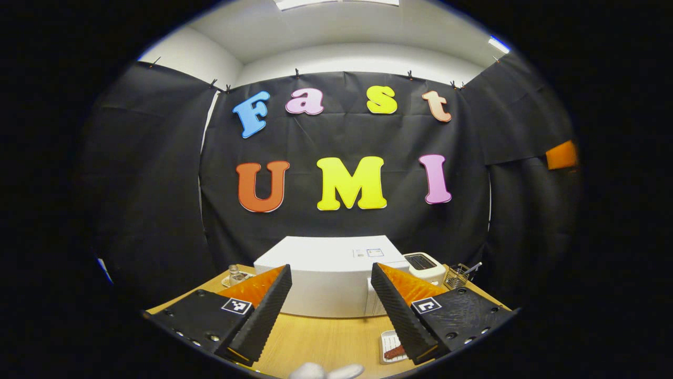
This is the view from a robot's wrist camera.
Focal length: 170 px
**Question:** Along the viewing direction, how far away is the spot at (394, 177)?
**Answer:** 81 cm

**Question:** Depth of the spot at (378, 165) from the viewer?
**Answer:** 83 cm

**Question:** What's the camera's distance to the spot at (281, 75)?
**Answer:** 87 cm

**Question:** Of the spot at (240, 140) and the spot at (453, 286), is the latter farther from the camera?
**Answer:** no

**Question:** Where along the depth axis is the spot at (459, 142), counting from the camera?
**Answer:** 75 cm

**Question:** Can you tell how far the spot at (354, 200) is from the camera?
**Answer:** 82 cm

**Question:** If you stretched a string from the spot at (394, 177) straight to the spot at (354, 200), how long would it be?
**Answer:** 25 cm

